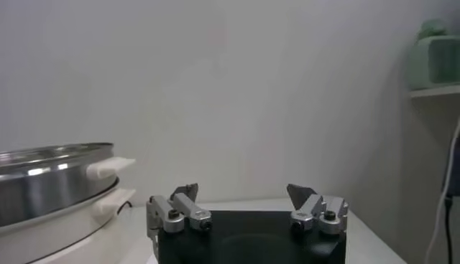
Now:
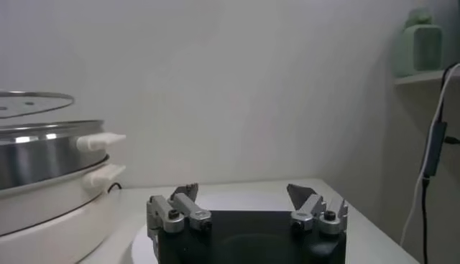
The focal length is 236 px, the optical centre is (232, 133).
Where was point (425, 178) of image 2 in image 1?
[447, 198]
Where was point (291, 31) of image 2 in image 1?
[300, 47]
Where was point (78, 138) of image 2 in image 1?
[88, 166]
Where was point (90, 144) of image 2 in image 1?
[99, 172]
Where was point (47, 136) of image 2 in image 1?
[58, 167]
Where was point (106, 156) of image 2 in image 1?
[116, 179]
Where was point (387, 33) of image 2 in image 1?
[400, 46]
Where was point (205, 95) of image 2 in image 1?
[214, 113]
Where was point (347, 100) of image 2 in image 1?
[360, 114]
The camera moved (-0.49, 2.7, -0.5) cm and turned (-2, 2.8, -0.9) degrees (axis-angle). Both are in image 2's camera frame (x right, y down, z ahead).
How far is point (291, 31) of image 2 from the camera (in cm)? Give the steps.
Match in image 1: (300, 47)
Lens distortion: small
Corrected for the turn = (300, 47) rotated by (2, -2.8, 0.9) degrees = (290, 40)
Shift in y = 40 - 31 = 9 px, too small to triangulate
Depth ~ 64.7 cm
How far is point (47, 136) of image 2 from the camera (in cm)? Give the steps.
Match in image 1: (58, 167)
Lens distortion: small
Corrected for the turn = (58, 167) rotated by (2, -2.8, 0.9) degrees = (40, 157)
Shift in y = 157 - 136 = 21 px
Pixels from centre = 157 - 133 = 24 px
Depth = (focal length * move down - pixels from centre * move ahead) / shift = (236 * 2.7 - 24 * (-0.5)) / 21 = (637.2 - (-12)) / 21 = 649.2 / 21 = 30.9 cm
